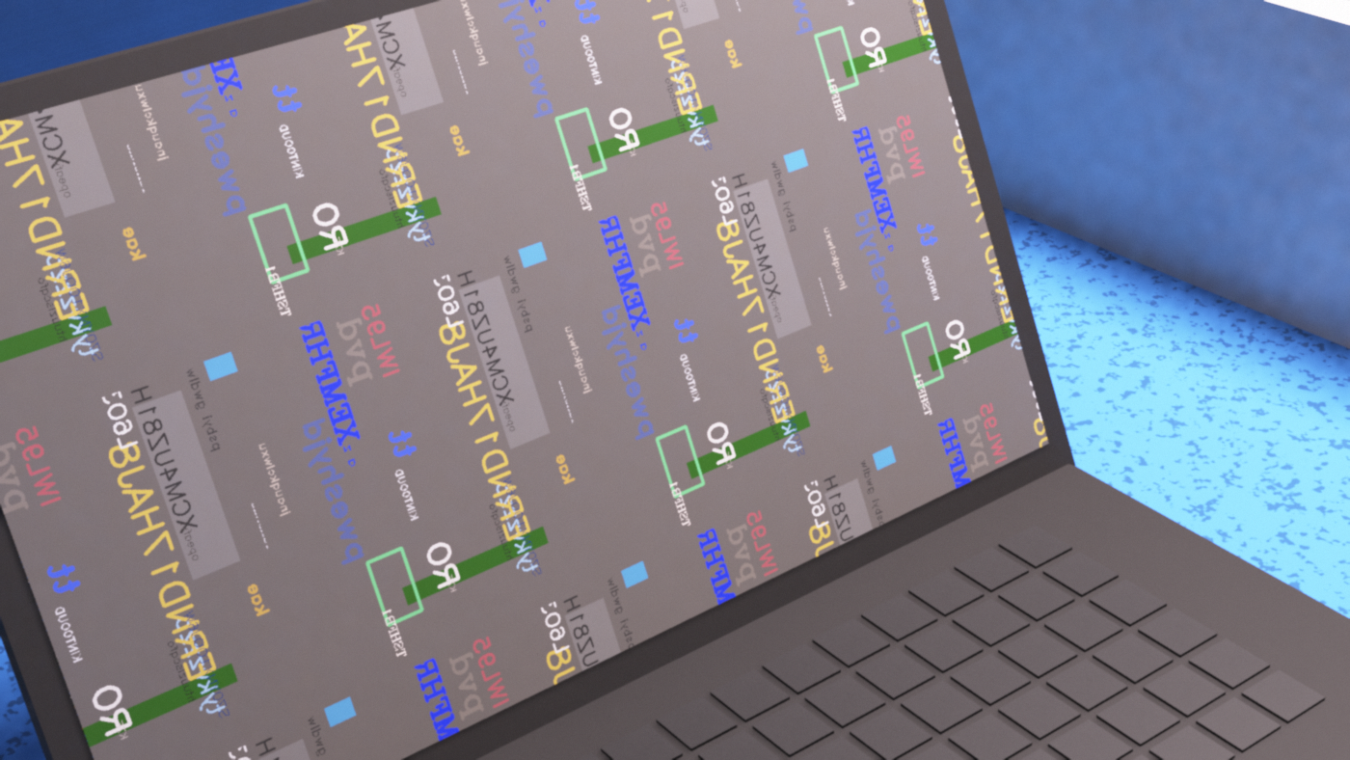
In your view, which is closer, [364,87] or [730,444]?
[364,87]

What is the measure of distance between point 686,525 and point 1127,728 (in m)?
0.14

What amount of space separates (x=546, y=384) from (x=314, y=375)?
69 mm

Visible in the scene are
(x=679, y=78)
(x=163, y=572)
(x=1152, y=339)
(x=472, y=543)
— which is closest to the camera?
(x=163, y=572)

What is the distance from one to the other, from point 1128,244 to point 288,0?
1.127ft

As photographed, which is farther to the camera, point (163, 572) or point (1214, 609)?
point (1214, 609)

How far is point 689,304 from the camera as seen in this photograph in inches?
23.82

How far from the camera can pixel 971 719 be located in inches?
22.50

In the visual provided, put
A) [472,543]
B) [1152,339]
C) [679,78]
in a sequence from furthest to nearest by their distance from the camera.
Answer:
[1152,339]
[679,78]
[472,543]

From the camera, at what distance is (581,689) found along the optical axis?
58.3 cm

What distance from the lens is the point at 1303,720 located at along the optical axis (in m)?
0.57

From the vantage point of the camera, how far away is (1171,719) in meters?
0.57

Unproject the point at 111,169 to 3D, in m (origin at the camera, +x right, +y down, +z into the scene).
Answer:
(-0.141, -0.053, 0.516)

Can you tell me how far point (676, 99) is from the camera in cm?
60.5

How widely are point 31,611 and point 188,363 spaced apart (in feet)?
0.24

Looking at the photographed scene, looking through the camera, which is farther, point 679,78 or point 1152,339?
point 1152,339

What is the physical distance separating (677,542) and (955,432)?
0.11 meters

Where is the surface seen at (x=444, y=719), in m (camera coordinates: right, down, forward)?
(-0.063, 0.092, 0.559)

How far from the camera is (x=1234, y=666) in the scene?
0.59 meters

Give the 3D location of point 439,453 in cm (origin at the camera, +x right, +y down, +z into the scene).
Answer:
(-6.4, 2.0, 56.1)

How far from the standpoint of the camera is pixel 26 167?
0.51 metres

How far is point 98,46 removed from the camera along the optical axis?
2.334 ft

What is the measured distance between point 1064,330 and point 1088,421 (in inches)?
2.63
